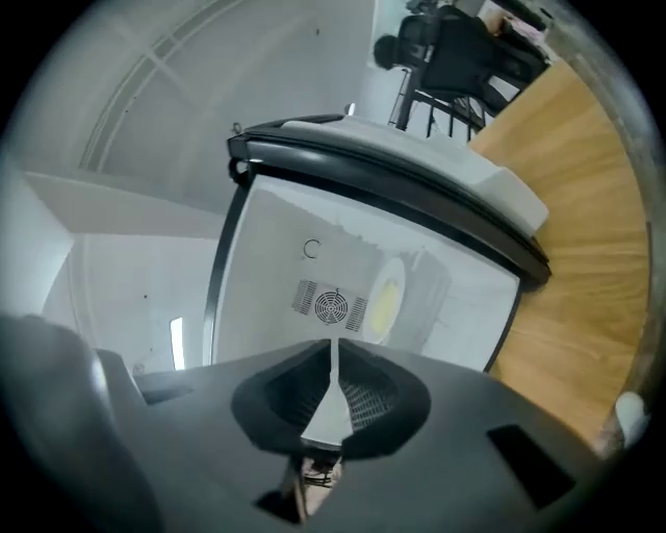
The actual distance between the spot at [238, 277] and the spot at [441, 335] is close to 398 millimetres.
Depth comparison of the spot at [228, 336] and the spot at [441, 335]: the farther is the spot at [441, 335].
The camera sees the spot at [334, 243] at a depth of 367 millimetres.
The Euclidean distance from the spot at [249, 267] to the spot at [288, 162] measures 156 millimetres.
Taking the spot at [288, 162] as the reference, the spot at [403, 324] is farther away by 212 millimetres.
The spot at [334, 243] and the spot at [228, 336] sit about 285 millimetres from each other.
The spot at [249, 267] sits 219 millimetres from the camera.
